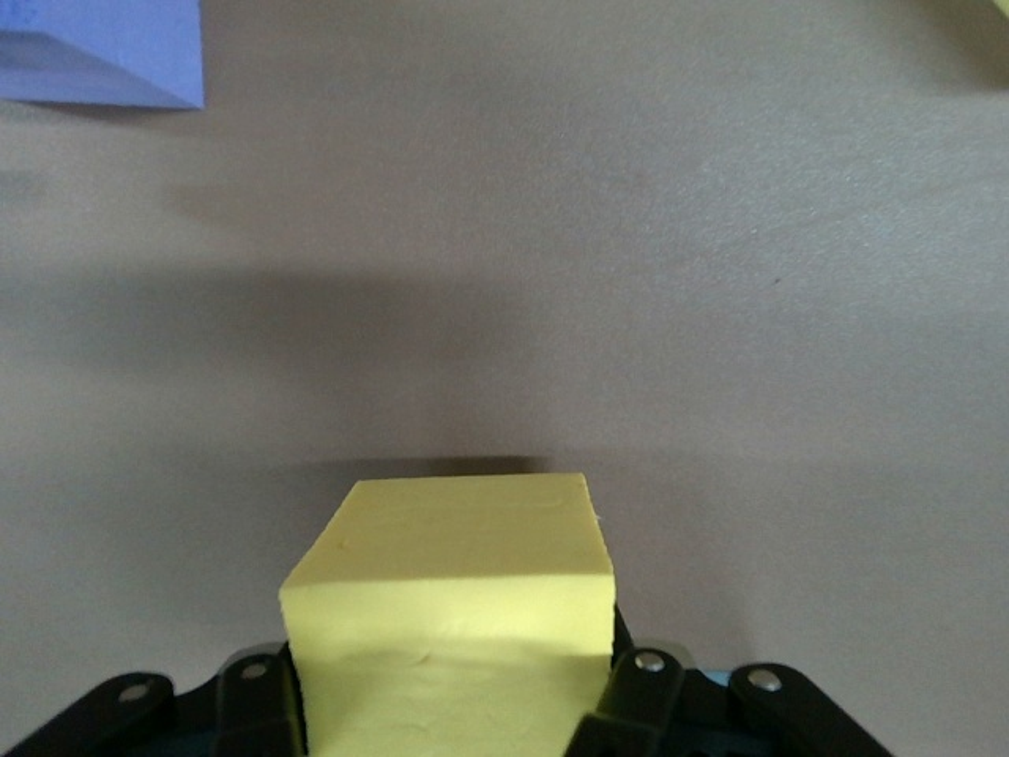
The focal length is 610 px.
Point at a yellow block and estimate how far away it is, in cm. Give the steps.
Location: (446, 607)
Edge pixels: (284, 615), (612, 615)
Size in the image = 612 − 284 = 328 px
Real size ≈ 5.9 cm
Depth = focal length × real size / size in the image = 610 × 5.9 / 328 = 11.0 cm
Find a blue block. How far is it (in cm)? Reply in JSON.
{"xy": [68, 51], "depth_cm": 12.7}
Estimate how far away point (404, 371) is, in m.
0.187
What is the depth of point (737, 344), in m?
0.182
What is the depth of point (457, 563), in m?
0.113
